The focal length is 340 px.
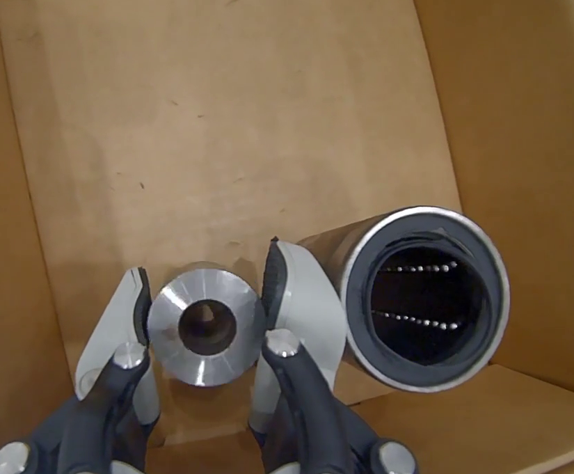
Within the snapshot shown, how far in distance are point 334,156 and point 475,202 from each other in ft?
0.233

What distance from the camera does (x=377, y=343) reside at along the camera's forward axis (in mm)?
93

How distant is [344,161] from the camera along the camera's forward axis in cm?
16.9

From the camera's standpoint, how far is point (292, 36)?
0.167 meters

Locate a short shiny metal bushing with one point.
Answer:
(205, 328)

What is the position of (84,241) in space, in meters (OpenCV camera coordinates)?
(-0.090, 0.001, 0.135)

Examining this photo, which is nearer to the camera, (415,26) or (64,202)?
(64,202)

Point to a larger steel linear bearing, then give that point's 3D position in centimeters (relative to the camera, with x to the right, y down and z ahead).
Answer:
(425, 307), at (4.5, 2.3, 11.6)

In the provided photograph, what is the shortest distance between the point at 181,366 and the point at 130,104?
11.8 centimetres

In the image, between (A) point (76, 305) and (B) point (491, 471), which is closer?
(B) point (491, 471)

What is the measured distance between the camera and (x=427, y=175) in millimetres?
179

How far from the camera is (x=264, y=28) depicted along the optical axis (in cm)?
16.4

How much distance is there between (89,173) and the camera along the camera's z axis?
0.454 feet

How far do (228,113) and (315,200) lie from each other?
57mm

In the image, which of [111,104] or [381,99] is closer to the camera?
[111,104]

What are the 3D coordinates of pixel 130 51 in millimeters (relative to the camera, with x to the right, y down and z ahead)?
(-71, -86, 147)

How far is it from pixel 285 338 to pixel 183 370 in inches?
1.54

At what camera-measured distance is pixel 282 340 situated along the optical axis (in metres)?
0.087

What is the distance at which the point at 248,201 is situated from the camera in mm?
156
